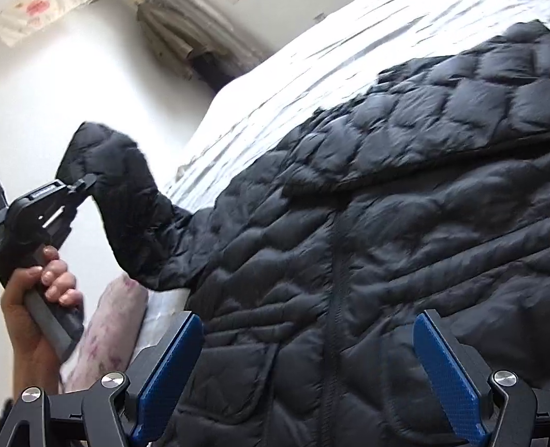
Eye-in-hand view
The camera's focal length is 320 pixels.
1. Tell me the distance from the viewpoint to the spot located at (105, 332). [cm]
59.6
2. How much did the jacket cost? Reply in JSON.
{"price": null, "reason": "can't tell from the photo"}
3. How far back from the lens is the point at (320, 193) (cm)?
38.8
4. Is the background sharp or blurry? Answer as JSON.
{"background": "blurry"}
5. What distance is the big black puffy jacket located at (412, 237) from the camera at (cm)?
25.1
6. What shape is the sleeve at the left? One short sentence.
It is bent like a hook, arching up at its far end.
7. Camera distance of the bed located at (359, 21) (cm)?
86.2
